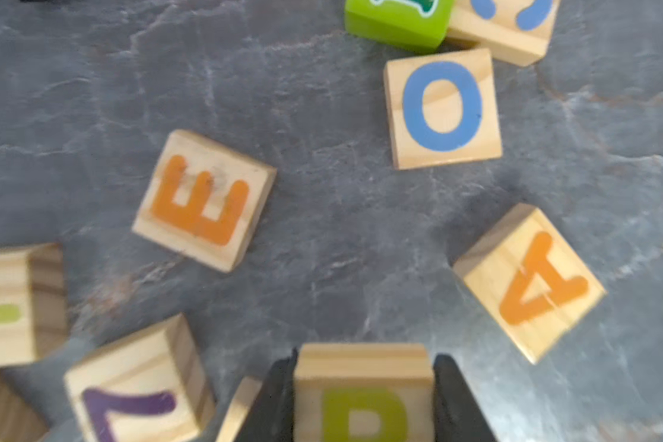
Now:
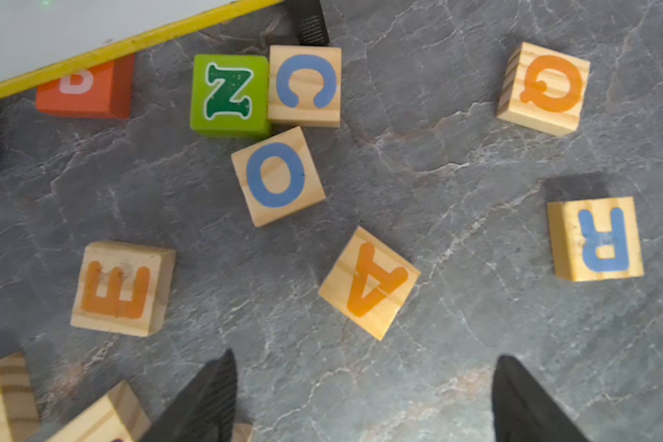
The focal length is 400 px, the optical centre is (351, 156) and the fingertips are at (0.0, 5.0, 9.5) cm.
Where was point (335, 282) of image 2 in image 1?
[491, 272]
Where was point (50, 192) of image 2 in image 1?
[129, 49]
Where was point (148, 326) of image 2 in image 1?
[233, 258]
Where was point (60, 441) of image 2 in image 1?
[95, 372]
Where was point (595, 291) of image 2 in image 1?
out of view
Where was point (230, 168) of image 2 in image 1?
[375, 80]
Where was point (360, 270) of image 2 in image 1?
[527, 265]
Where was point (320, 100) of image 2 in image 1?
[525, 20]
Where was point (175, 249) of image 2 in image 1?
[276, 168]
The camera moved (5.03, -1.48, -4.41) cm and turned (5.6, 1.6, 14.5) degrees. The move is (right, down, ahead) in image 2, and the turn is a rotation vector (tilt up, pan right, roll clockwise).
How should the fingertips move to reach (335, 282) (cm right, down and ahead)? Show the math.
Match in image 1: (491, 272)
Lens distortion: small
Without the rotation = (491, 272) rotated by (-5.6, -1.6, -14.5) degrees = (512, 275)
Parallax in x = 512 - 335 = 177 px
Pixels from centre = 512 - 351 = 161 px
Depth = (focal length * move right - pixels from centre * move ahead) / parallax = (400 * 5.03 - 161 * (-4.41)) / 177 = (2012 - (-710.01)) / 177 = 2722.01 / 177 = 15.4 cm
Right of the camera ≈ -0.6 cm
Down from the camera ≈ 4.6 cm
From the fingertips = (right, down, depth) - fingertips = (-0.6, 4.6, 15.4) - (0.0, 5.0, 9.5) = (-0.6, -0.4, 5.9) cm
Would the fingertips close on that exact spot? no
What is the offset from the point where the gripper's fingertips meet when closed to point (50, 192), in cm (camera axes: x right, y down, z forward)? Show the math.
Match in image 1: (129, 49)
Lens distortion: small
Without the rotation = (129, 49) rotated by (-5.6, -1.6, -14.5) degrees = (103, 148)
Parallax in x = 103 - 50 = 53 px
Pixels from centre = 103 - 351 = -248 px
Depth = (focal length * move right - pixels from centre * move ahead) / parallax = (400 * 5.03 - (-248) * (-4.41)) / 53 = (2012 - 1093.68) / 53 = 918.32 / 53 = 17.3 cm
Right of the camera = (x - centre x) * depth / focal length = (50 - 351) * 17.3 / 400 = -13.0 cm
Down from the camera = (y - centre y) * depth / focal length = (192 - 156) * 17.3 / 400 = 1.6 cm
From the fingertips = (right, down, depth) - fingertips = (-13.0, 1.6, 17.3) - (0.0, 5.0, 9.5) = (-13.0, -3.4, 7.8) cm
Would the fingertips close on that exact spot? no
